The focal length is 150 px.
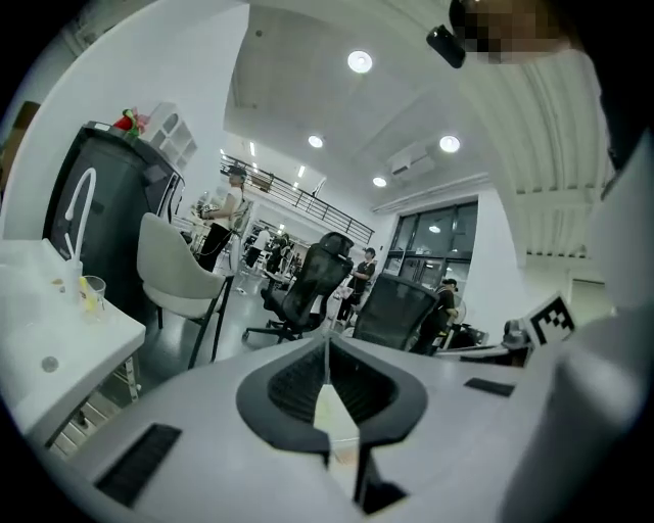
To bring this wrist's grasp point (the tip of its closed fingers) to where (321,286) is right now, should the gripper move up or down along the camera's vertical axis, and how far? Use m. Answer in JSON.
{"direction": "down", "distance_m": 0.151}

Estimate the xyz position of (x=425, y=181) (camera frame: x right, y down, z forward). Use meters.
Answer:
(3.756, -3.022, 4.773)

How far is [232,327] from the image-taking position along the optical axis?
4.276 ft

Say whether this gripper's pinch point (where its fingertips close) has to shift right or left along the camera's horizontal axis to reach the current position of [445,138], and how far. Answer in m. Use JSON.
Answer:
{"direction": "right", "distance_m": 2.966}

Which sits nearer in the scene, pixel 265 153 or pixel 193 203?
pixel 193 203

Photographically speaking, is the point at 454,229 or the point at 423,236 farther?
the point at 423,236

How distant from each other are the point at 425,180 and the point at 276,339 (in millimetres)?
6634

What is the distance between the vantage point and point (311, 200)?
610.6 cm

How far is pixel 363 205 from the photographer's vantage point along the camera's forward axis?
22.380 ft

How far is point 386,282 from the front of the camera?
991 millimetres

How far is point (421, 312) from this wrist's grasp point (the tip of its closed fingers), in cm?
115.5

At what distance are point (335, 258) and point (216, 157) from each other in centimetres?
359.5

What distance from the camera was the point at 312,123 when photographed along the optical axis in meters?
4.165

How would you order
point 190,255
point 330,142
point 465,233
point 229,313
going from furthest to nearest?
point 330,142 → point 465,233 → point 229,313 → point 190,255

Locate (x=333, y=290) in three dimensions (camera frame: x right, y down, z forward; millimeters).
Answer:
(79, 260, 1379)

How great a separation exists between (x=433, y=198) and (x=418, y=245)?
179.8 cm

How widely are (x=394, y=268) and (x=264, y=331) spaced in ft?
18.173

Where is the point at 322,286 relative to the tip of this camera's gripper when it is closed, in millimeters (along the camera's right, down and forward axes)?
(-29, 152, 1168)

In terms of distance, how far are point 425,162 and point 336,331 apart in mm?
5545

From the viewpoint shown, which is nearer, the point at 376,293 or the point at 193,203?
the point at 376,293

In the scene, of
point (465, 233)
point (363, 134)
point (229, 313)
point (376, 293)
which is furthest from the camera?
point (363, 134)

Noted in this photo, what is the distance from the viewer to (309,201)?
6076 mm

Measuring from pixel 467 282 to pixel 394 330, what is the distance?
11.628 ft

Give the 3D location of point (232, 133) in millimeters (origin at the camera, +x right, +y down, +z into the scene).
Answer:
(-3651, -5103, 4480)

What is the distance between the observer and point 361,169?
561.8 centimetres

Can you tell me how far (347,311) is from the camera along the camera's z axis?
2775 mm

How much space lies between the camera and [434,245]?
14.829 feet
